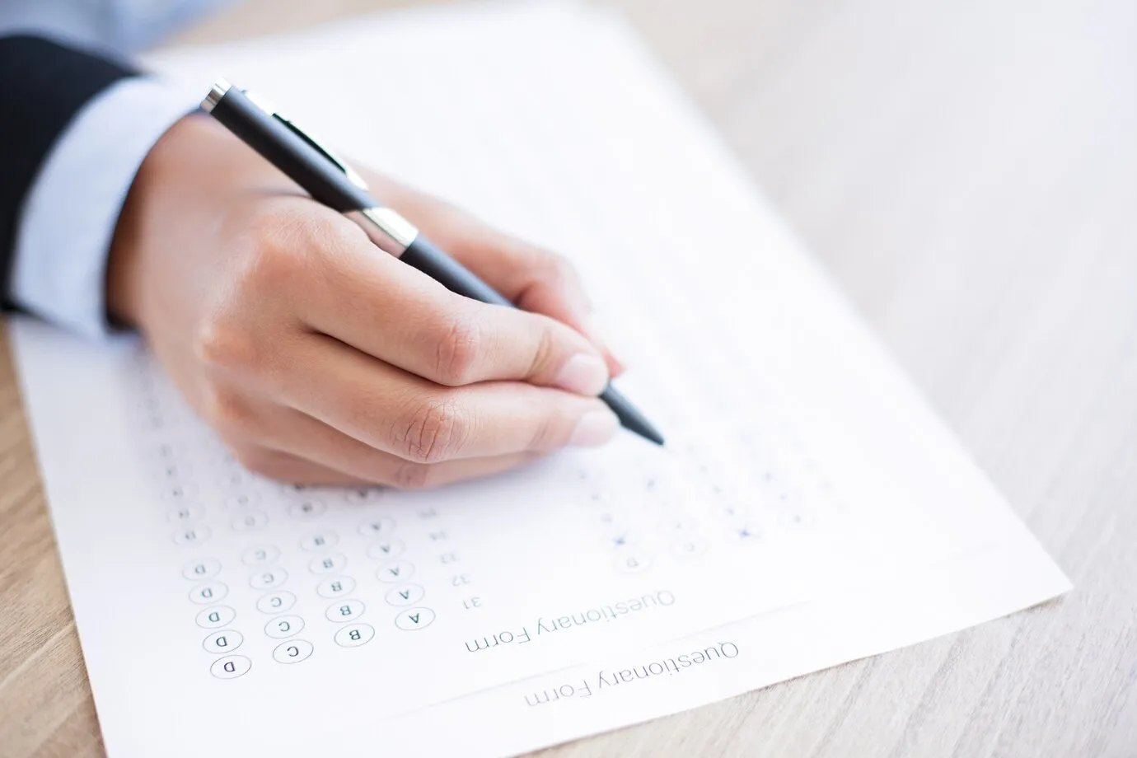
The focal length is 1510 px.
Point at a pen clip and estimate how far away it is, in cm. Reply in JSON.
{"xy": [308, 140], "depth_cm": 34.4}
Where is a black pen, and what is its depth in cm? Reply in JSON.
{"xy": [365, 209], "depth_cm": 34.4}
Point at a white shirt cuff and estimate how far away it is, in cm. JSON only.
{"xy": [86, 201], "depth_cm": 37.8}
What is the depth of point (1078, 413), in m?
0.377
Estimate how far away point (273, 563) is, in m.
0.337
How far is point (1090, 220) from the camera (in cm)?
43.4
